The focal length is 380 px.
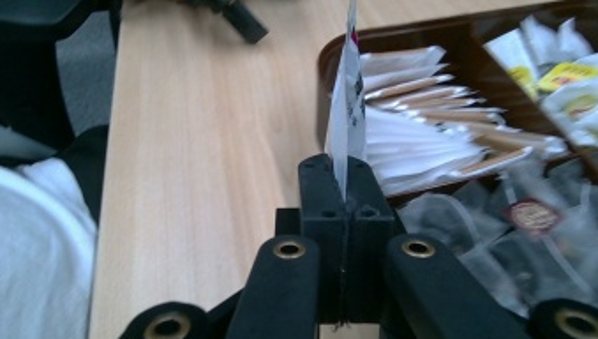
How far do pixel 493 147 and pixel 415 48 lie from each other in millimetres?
101

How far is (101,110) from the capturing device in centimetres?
127.9

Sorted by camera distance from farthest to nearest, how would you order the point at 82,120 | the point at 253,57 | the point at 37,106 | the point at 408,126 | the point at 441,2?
the point at 82,120 → the point at 37,106 → the point at 441,2 → the point at 253,57 → the point at 408,126

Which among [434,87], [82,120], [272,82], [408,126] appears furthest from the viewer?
[82,120]

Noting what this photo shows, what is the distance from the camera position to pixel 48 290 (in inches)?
8.27

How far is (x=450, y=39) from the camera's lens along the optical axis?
0.28 meters

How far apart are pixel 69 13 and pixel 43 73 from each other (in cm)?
12.4

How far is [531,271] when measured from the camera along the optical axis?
16.7cm

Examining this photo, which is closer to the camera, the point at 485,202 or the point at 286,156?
the point at 485,202

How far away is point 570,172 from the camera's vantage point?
20.4 centimetres

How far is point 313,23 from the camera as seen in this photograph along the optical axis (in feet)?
1.24

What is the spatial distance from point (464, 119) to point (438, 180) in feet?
0.20

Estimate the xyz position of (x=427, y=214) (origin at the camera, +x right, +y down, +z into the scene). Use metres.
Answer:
(0.062, 0.021, 0.184)

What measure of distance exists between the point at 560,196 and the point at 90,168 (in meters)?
0.36

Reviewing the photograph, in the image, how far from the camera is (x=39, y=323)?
199 millimetres

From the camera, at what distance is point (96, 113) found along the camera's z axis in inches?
49.92

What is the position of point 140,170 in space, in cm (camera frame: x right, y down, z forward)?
(-11.2, 0.1, 27.1)

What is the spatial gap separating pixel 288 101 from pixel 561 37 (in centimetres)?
21.4

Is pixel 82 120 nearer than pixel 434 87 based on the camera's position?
No

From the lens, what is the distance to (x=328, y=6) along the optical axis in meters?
0.40

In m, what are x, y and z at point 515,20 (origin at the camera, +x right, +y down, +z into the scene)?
(0.163, -0.112, 0.283)

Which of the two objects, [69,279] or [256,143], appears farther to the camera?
[256,143]

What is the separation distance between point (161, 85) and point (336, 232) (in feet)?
0.94
